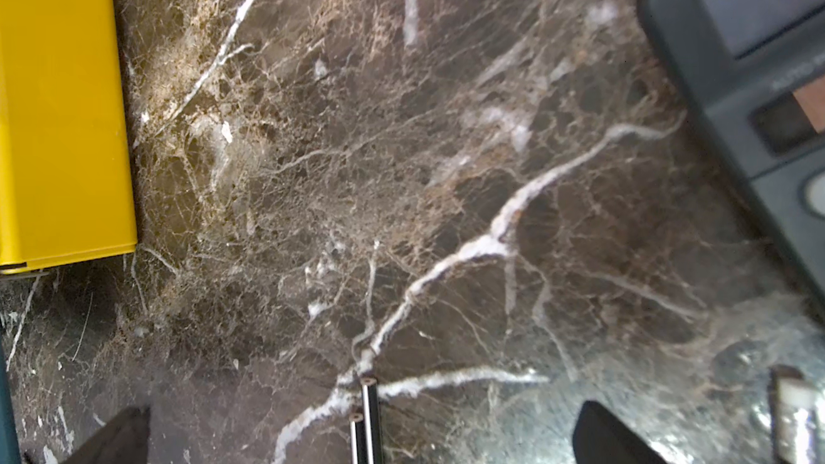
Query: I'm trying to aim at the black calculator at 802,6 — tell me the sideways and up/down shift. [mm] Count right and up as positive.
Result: +95, +81
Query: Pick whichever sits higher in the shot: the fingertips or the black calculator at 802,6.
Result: the black calculator at 802,6
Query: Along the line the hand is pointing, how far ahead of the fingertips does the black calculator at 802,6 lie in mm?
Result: 35
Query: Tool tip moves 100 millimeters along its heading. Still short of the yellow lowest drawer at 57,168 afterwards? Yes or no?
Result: yes
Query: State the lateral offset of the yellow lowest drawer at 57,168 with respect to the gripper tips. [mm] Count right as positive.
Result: -160
